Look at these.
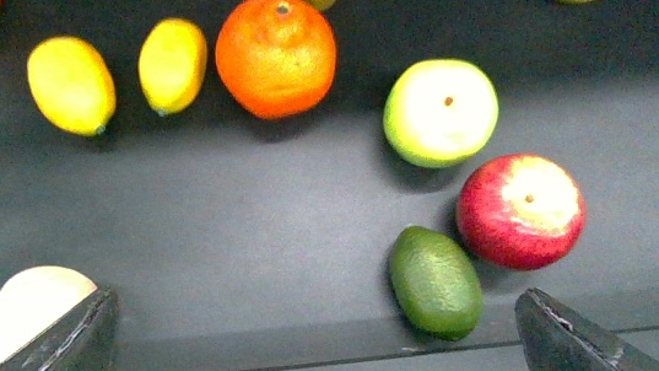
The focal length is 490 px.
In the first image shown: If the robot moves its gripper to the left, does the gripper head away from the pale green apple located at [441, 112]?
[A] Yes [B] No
[A]
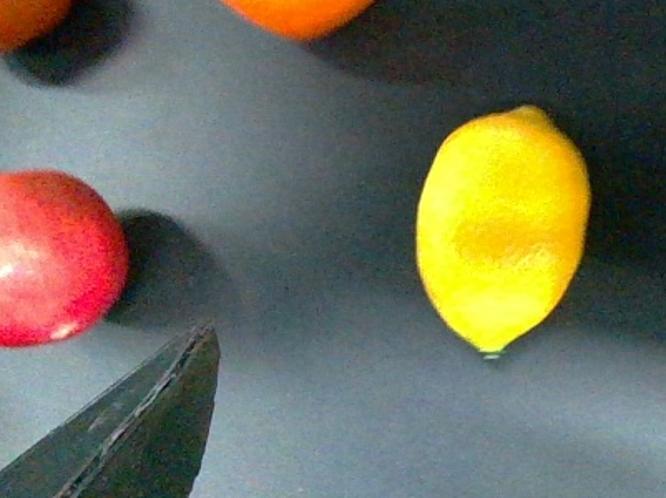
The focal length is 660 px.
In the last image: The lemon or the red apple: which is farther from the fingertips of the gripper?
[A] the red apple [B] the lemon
[A]
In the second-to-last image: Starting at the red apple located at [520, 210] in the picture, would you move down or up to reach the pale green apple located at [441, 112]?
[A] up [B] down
[A]
